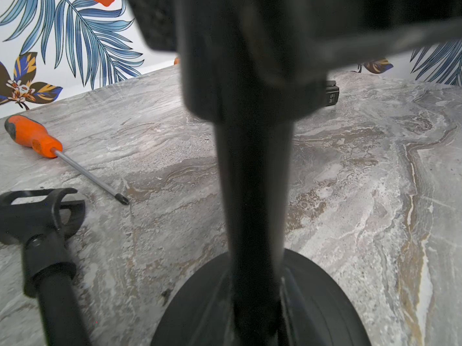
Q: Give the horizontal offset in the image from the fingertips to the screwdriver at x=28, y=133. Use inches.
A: 11.0 in to the left.
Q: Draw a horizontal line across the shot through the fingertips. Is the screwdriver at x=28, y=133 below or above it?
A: Above.
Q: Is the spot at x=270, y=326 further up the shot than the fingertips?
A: No.
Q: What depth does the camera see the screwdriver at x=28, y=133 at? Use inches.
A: 10.4 in.
